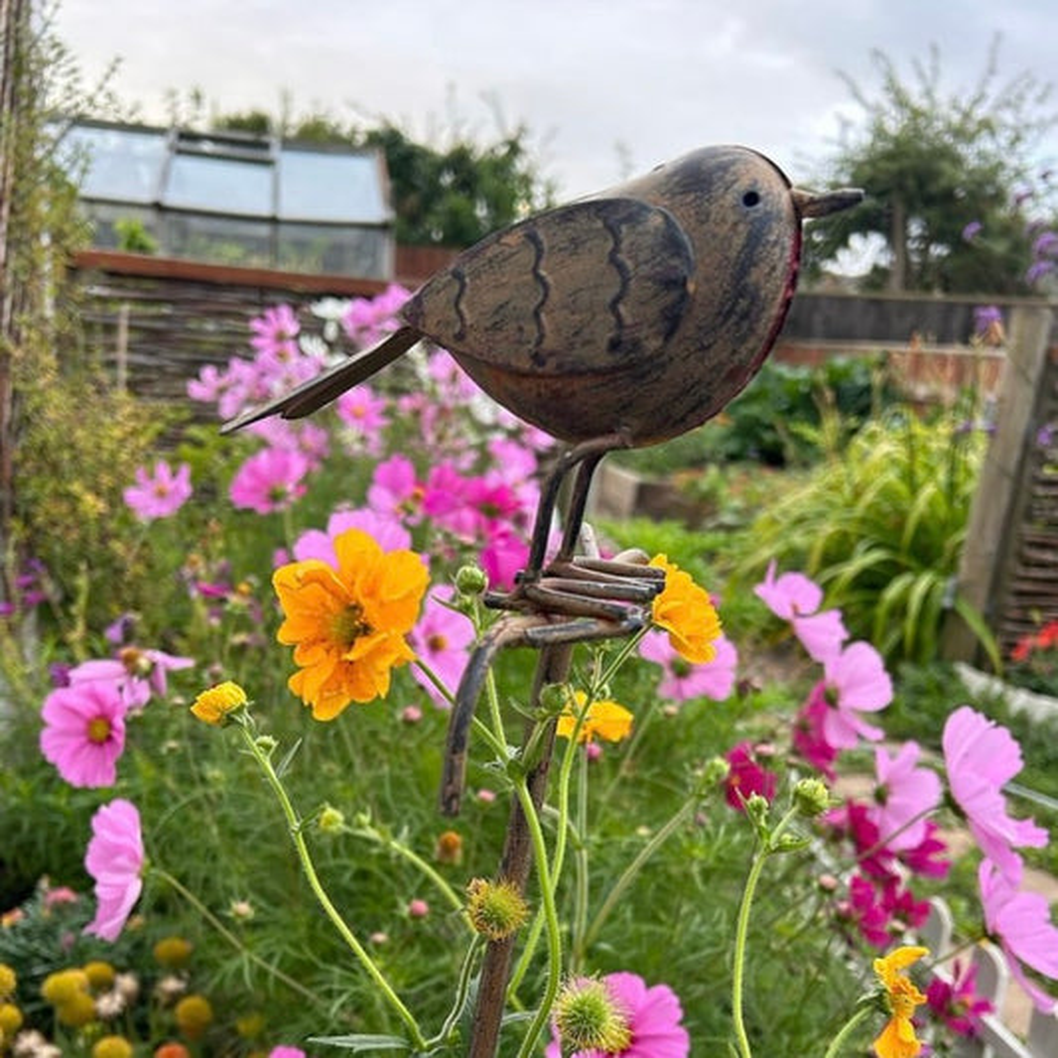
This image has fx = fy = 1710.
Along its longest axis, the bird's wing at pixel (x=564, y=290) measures 84 mm.
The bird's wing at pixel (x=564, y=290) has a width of 48 mm.
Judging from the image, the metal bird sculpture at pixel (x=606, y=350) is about 210 mm long.
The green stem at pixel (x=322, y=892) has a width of 3 mm.
